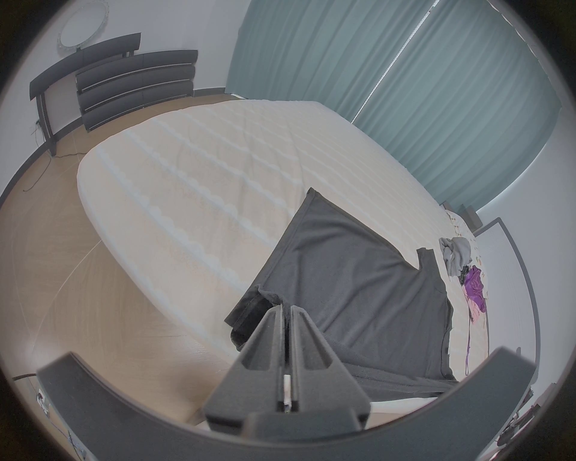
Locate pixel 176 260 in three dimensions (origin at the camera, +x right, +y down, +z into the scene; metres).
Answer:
(-0.135, 0.036, 0.164)

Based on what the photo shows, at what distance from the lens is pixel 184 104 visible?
1.25 meters

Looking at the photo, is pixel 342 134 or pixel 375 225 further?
pixel 342 134

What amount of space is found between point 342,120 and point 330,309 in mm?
1204

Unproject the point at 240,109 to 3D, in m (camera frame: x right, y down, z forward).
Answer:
(-0.161, -0.413, 0.437)

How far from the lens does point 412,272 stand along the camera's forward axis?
12.79 inches

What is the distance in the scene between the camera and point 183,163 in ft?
0.78

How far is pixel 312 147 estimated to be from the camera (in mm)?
457

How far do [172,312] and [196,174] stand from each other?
0.21 meters

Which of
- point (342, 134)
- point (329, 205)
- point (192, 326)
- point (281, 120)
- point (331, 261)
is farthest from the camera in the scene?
point (342, 134)

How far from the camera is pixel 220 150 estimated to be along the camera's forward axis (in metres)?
0.29

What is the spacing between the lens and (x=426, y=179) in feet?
4.09

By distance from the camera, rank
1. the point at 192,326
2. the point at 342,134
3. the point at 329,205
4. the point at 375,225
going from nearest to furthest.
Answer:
1. the point at 192,326
2. the point at 329,205
3. the point at 375,225
4. the point at 342,134

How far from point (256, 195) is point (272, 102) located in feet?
2.08

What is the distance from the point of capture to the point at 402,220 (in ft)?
1.52

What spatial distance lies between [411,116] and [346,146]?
1.15 meters

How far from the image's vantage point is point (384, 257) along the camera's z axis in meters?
0.31

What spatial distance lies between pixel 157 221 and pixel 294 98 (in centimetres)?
196.1

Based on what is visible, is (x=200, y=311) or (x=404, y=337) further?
(x=404, y=337)

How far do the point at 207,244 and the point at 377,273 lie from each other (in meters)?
0.30

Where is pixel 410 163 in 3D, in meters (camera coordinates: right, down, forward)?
(1.246, -0.679, 1.241)

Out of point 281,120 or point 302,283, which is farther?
point 281,120

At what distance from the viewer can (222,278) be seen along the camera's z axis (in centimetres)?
17.7
